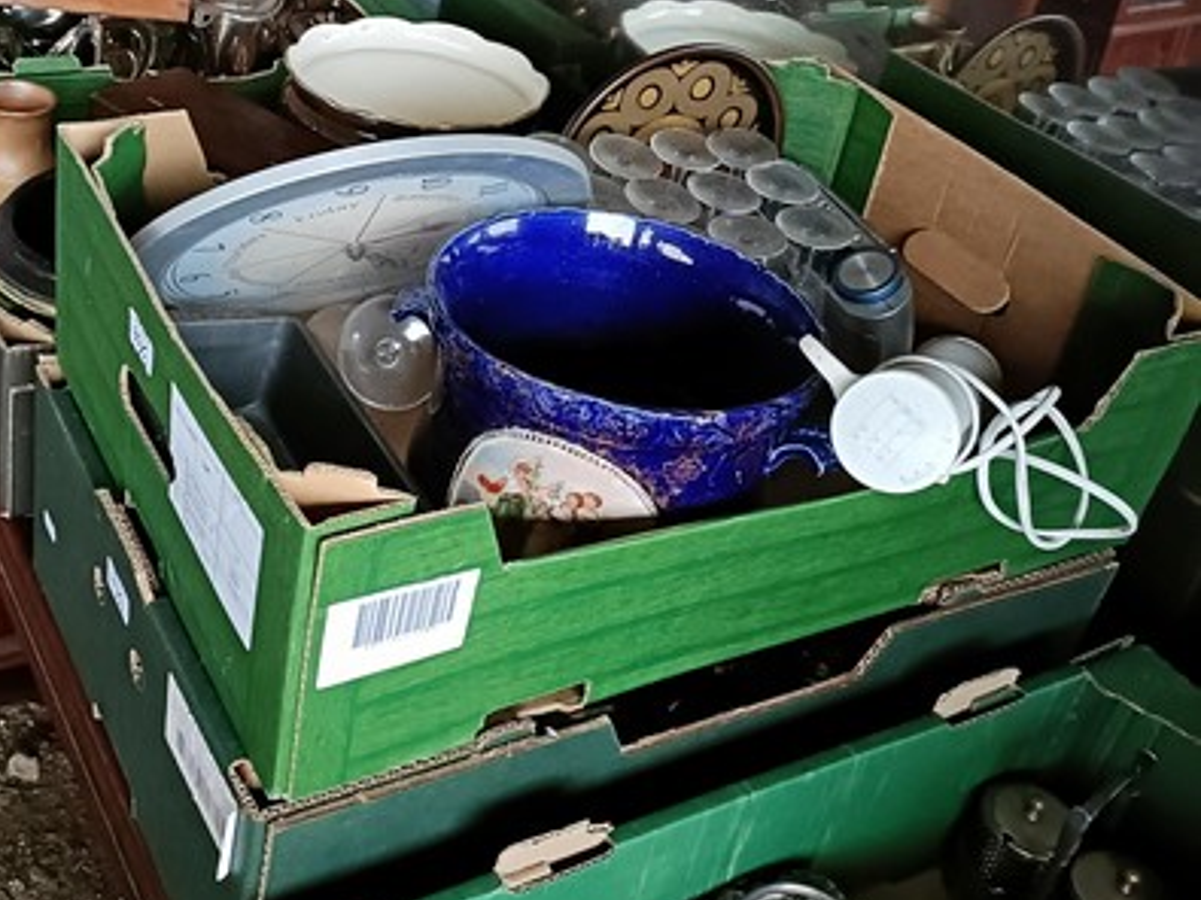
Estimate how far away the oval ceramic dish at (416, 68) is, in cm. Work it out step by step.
Opposite edges: (287, 78), (548, 79)
Actual size ≈ 22.0 cm
Size in pixels = √((548 - 287)² + (79 - 78)²) = 261 px
Focal length ≈ 1540 px
Depth = focal length × actual size / size in pixels = 1540 × 22.0 / 261 = 129.8 cm
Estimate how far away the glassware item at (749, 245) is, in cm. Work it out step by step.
Opposite edges: (709, 219), (788, 258)
Actual size ≈ 5.6 cm
Size in pixels = √((788 - 709)² + (258 - 219)²) = 88 px
Depth = focal length × actual size / size in pixels = 1540 × 5.6 / 88 = 98.0 cm
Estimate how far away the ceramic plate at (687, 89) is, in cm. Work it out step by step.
Opposite edges: (569, 121), (784, 121)
Actual size ≈ 16.2 cm
Size in pixels = 784 - 569 = 215 px
Depth = focal length × actual size / size in pixels = 1540 × 16.2 / 215 = 116.0 cm
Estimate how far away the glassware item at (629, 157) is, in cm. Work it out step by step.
Opposite edges: (587, 152), (662, 164)
Actual size ≈ 5.4 cm
Size in pixels = √((662 - 587)² + (164 - 152)²) = 76 px
Depth = focal length × actual size / size in pixels = 1540 × 5.4 / 76 = 109.4 cm
